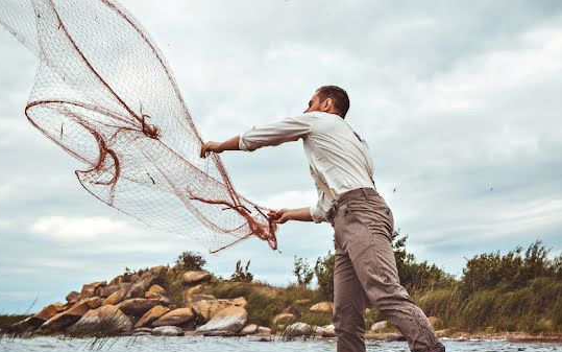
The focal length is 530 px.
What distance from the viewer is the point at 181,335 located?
16.7 m

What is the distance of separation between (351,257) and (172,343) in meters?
9.89

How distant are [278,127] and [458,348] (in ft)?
19.7

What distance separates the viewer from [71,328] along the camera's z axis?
17834 millimetres

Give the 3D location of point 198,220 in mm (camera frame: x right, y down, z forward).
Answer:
(-1014, 551, 6399)

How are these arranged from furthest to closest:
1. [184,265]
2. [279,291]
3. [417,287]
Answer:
[184,265], [279,291], [417,287]

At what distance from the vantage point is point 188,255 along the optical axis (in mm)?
28062

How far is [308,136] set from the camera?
4.95 meters

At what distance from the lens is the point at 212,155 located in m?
5.98

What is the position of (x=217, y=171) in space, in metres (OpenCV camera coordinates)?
(-0.77, -0.05, 6.27)

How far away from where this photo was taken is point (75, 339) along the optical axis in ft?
45.8

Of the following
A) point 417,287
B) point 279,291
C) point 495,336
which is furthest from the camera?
point 279,291

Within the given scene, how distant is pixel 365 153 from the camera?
509 centimetres

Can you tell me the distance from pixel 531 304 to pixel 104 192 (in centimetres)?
803

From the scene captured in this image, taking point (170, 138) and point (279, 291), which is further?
point (279, 291)

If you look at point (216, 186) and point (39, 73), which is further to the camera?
point (216, 186)

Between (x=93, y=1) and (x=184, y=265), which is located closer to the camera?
(x=93, y=1)

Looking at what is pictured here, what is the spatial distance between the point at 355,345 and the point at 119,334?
1301cm

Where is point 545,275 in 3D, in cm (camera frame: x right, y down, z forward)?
(492, 188, 1055)

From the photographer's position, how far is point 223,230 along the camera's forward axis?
6.48 m

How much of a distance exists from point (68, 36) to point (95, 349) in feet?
25.2

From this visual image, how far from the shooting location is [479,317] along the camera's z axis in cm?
1213

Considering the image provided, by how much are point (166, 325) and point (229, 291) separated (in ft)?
16.6
